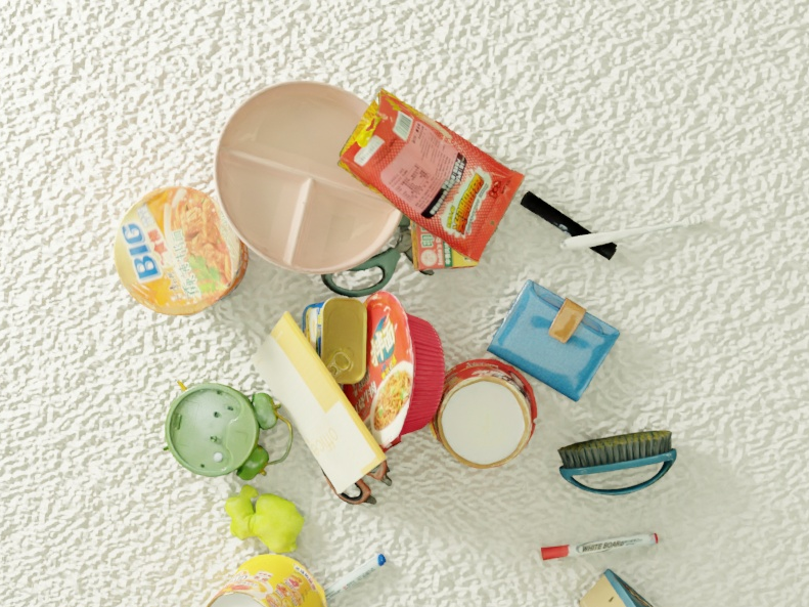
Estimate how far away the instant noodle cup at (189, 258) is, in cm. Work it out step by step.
Edge pixels: (143, 196), (217, 302)
Physical span across the view ~ 15.7 cm
Span in the image = sqrt((217 - 143)**2 + (302 - 196)**2) = 129 px
Focal length ~ 940 px
Depth = focal length * physical span / span in the image = 940 * 15.7 / 129 = 114.4 cm
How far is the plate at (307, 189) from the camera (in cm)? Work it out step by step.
Edge pixels: (307, 80), (307, 273)
Physical span across the view ~ 22.5 cm
Span in the image = 273 - 80 = 193 px
Depth = focal length * physical span / span in the image = 940 * 22.5 / 193 = 109.6 cm
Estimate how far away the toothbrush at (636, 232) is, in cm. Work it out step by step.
Edge pixels: (561, 246), (703, 221)
Physical span across the view ~ 17.5 cm
Span in the image = sqrt((703 - 561)**2 + (246 - 221)**2) = 144 px
Depth = focal length * physical span / span in the image = 940 * 17.5 / 144 = 114.2 cm
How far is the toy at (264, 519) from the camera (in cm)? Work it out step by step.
Edge pixels: (225, 502), (300, 532)
Physical span across the view ~ 10.3 cm
Span in the image = sqrt((300 - 225)**2 + (532 - 502)**2) = 81 px
Depth = focal length * physical span / span in the image = 940 * 10.3 / 81 = 119.5 cm
